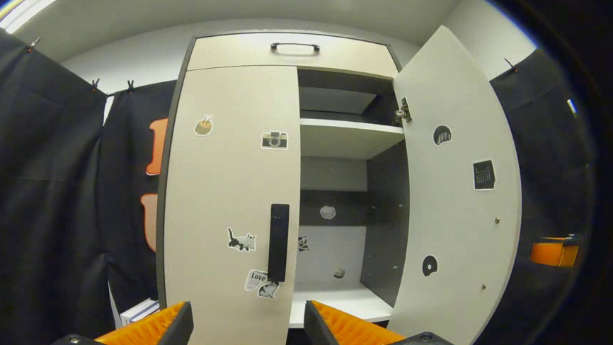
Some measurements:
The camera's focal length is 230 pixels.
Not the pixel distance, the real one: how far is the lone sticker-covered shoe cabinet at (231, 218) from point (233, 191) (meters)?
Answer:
0.05 m
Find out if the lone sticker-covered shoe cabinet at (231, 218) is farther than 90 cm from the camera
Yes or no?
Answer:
No
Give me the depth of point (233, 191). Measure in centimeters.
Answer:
38 cm
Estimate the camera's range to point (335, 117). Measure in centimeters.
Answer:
73 cm
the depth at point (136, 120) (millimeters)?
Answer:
889 mm
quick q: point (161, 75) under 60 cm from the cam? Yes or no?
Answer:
No
